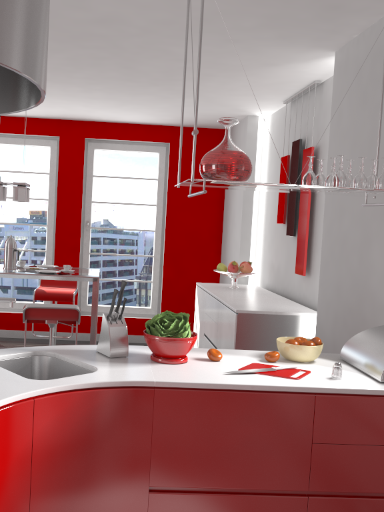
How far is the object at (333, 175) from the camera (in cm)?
251.2
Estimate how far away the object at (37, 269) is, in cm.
504.8
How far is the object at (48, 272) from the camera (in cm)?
482.7
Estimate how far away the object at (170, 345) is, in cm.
250.5
